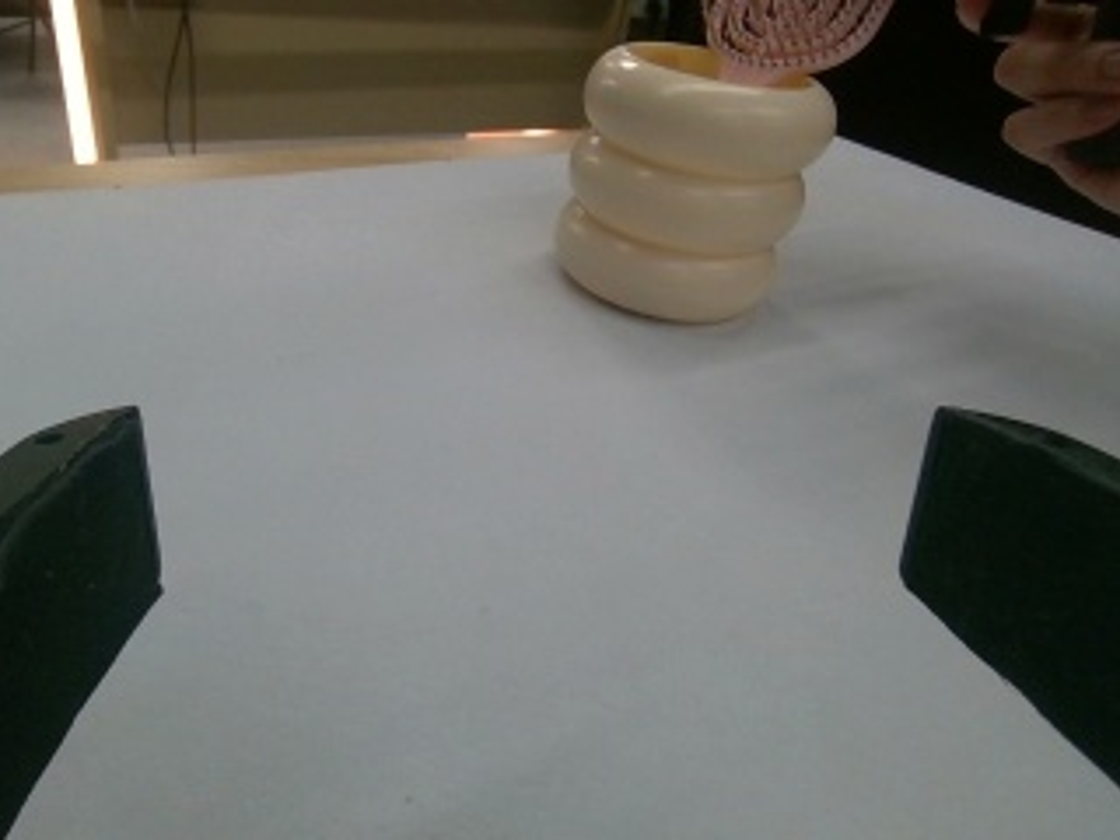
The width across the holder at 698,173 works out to 9.8 cm.
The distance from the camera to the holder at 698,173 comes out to 29.8 cm.
